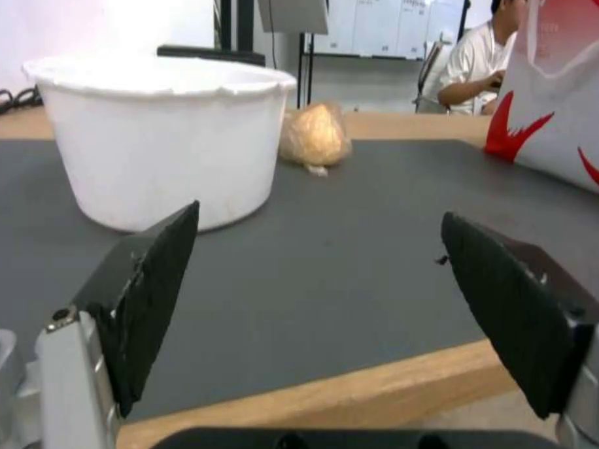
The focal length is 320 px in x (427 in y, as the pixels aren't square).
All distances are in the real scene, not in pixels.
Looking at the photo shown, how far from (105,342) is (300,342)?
13.4cm

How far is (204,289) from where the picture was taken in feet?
0.741

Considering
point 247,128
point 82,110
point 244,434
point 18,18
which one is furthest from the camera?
point 18,18

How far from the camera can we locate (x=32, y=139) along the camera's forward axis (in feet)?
1.436

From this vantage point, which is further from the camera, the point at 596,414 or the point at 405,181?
the point at 405,181

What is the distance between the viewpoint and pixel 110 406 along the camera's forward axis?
0.254 ft

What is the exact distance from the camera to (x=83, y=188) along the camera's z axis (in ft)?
0.858

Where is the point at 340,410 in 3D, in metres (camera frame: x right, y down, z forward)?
(0.022, 0.077, 0.174)

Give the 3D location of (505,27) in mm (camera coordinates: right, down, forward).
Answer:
(1238, -889, 1898)

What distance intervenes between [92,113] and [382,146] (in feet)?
1.496

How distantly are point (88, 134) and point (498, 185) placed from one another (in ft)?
1.611

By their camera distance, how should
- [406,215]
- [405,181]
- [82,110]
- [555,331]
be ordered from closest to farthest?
[555,331] < [82,110] < [406,215] < [405,181]

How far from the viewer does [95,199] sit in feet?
0.854

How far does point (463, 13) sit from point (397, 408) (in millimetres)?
3550

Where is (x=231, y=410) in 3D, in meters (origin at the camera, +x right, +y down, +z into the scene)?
(-0.035, 0.072, 0.161)

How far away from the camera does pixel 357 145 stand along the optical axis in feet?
1.809

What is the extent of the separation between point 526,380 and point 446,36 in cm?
353.1

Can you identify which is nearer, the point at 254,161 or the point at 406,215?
the point at 254,161

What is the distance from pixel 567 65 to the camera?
1.360 feet

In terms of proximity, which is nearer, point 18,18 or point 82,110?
point 82,110

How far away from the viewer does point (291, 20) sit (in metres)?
1.811

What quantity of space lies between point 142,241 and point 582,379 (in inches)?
4.75

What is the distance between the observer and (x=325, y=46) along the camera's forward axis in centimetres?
269.8
